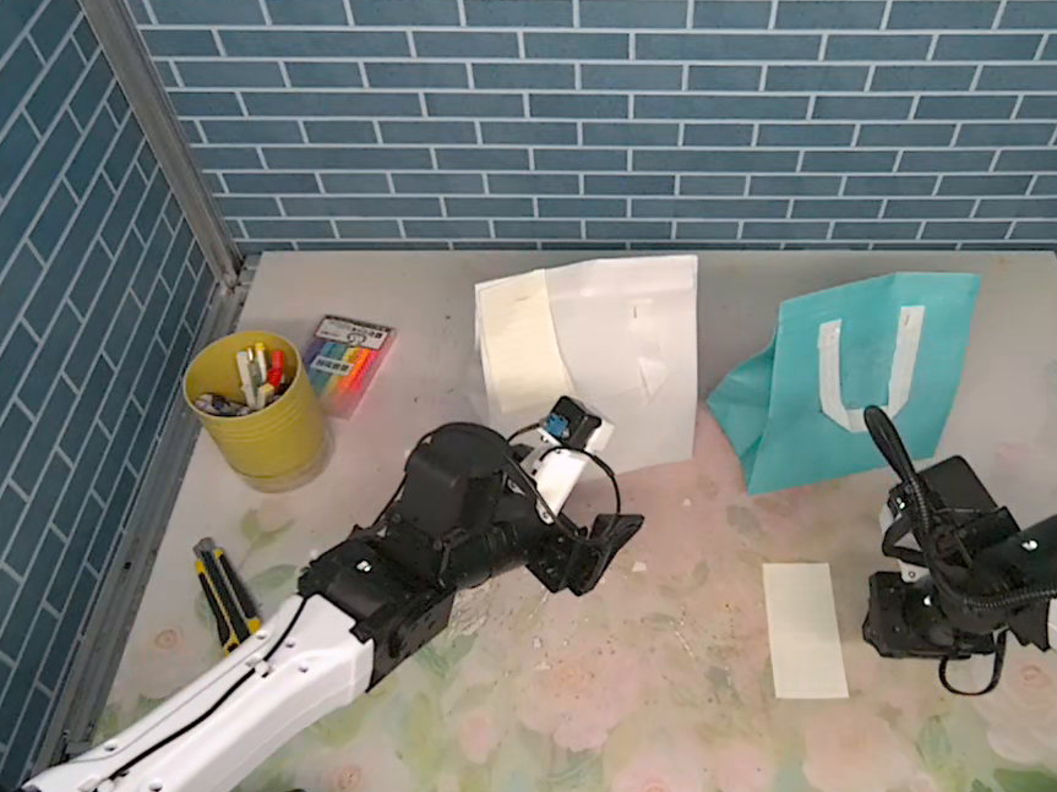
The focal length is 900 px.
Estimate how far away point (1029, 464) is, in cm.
104.0
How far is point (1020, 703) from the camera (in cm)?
86.9
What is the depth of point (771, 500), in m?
0.998
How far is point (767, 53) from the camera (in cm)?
102.3
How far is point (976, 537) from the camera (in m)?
0.662
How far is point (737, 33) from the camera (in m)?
1.003
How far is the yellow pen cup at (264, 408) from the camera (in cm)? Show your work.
Opposite edges: (211, 336), (316, 479)
Actual size ≈ 18.9 cm
Apparent size = sqrt((316 - 211)^2 + (479 - 336)^2) = 177 px
Depth = focal length * actual size / apparent size = 900 * 18.9 / 177 = 96.1 cm
